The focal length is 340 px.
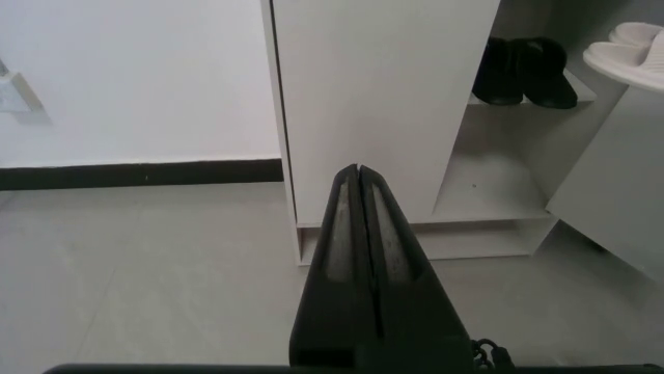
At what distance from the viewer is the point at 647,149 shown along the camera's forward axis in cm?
44.6

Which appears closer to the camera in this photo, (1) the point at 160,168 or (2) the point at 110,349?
(2) the point at 110,349

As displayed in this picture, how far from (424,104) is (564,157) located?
320 mm

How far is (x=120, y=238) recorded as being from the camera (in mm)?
725

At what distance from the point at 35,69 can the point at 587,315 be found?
1104mm

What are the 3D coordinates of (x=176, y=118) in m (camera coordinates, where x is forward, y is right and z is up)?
(0.709, -0.319, 0.149)

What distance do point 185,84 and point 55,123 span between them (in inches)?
11.74

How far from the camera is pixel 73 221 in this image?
754mm

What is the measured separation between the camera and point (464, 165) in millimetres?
684

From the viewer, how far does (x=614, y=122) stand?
0.46m

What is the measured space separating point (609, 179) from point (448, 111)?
0.28 meters

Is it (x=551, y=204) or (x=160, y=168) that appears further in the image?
(x=160, y=168)

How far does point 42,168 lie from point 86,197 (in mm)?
110

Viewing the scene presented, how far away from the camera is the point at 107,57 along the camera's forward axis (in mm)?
614

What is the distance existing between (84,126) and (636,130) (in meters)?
0.96

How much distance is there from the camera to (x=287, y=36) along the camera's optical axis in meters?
0.34

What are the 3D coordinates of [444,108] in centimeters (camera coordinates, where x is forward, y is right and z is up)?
(42.8, 14.4, 10.3)

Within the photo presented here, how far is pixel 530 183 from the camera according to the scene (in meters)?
0.65

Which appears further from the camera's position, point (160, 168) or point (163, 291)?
point (160, 168)

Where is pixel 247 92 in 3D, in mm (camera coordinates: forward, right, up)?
(677, -164, 194)

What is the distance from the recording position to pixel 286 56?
1.174ft
